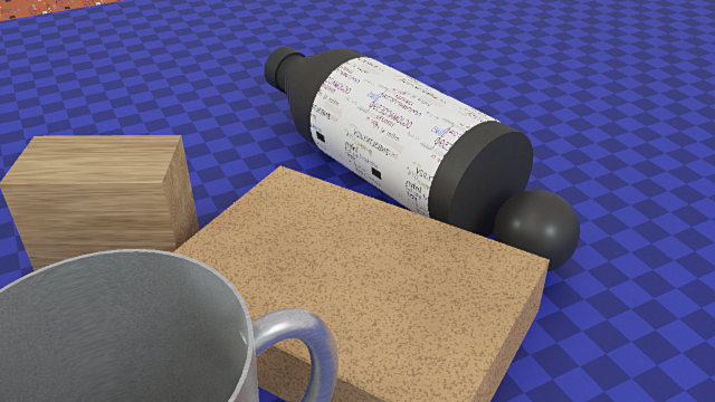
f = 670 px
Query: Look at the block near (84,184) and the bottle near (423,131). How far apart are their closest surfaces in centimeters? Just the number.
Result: 8.6
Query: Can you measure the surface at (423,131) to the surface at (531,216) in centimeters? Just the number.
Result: 7.0
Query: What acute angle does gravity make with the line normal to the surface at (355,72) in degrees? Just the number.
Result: 13
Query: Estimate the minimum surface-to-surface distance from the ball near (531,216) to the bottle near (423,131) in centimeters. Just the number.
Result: 0.7
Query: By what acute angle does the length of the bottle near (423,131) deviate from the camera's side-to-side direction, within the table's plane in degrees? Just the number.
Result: 50
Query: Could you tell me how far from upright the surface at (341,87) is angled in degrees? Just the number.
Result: 54
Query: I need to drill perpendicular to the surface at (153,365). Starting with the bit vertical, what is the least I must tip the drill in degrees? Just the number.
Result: 84
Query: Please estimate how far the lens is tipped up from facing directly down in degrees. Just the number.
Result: 53
